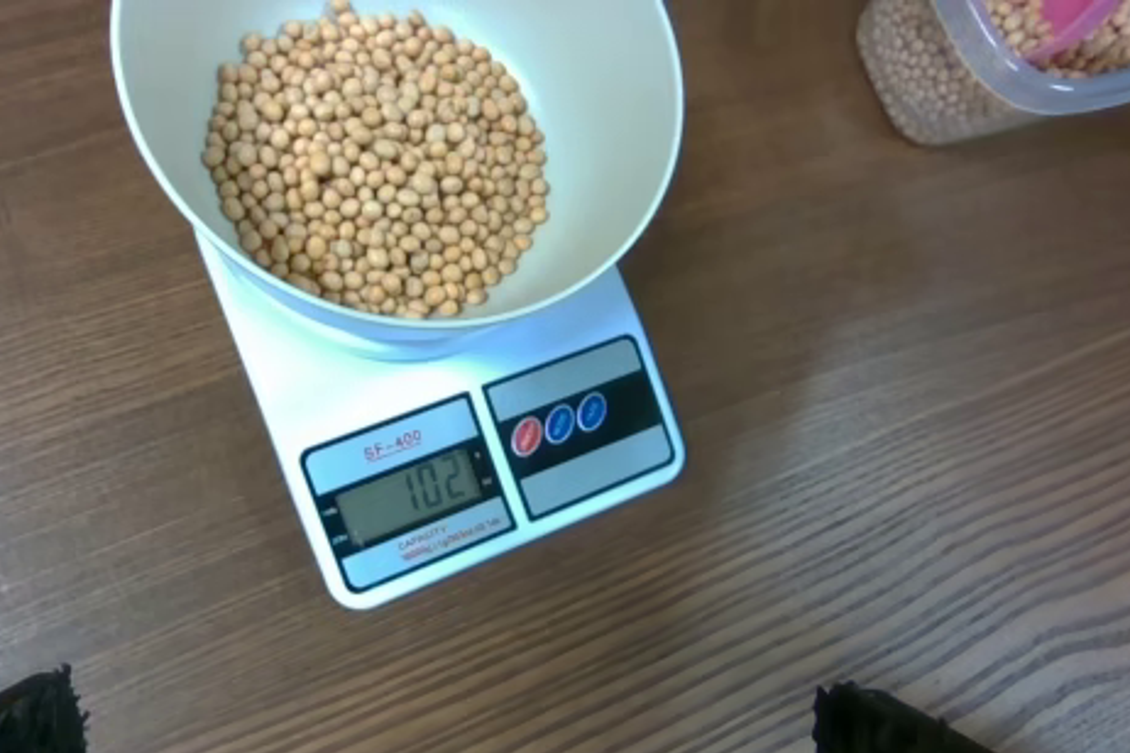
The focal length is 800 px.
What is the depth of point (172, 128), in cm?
24.0
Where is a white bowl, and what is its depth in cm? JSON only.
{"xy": [590, 52], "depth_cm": 27.7}
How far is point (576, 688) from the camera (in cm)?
31.2
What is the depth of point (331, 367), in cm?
28.9
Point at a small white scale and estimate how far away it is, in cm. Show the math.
Position in the image: (458, 451)
Endpoints: (270, 430), (628, 298)
Size in pixels = √((628 - 270)² + (430 - 298)²) = 382 px
Real size ≈ 14.9 cm
Depth = focal length × real size / size in pixels = 800 × 14.9 / 382 = 31.2 cm
